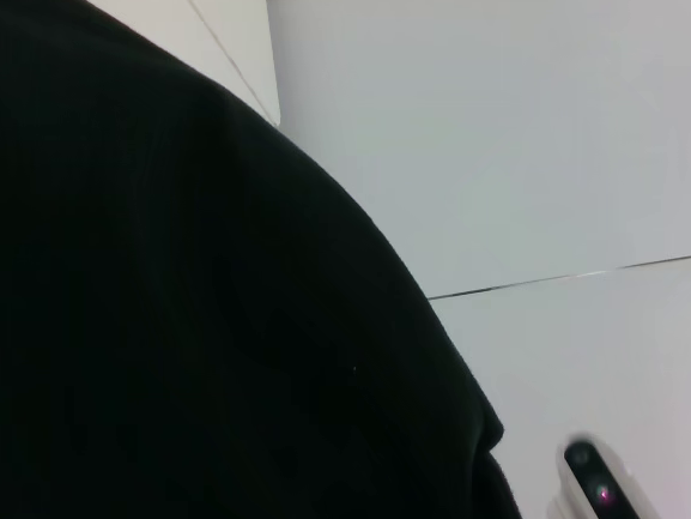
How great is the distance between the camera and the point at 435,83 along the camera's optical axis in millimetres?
712

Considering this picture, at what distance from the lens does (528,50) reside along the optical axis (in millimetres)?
697

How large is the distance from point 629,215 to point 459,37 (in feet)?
0.767

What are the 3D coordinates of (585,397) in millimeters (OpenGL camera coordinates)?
(211, -121, -646)

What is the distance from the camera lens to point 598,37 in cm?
68.6

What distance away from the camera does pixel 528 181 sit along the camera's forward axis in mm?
682

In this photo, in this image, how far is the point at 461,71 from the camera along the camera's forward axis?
708 mm

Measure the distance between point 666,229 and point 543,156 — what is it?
126 millimetres

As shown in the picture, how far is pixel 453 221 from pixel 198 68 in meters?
0.296

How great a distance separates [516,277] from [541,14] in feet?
0.829

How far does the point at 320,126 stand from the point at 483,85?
0.537 ft

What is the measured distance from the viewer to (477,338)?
0.675 meters

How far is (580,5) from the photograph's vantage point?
0.693 m

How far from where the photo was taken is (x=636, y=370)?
25.20 inches

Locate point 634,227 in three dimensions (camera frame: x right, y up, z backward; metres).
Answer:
(0.259, 0.029, -0.657)

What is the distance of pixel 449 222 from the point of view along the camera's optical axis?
0.694 m

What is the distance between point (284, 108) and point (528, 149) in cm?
24.6

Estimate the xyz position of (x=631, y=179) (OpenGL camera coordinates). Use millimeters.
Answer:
(259, 73, -664)
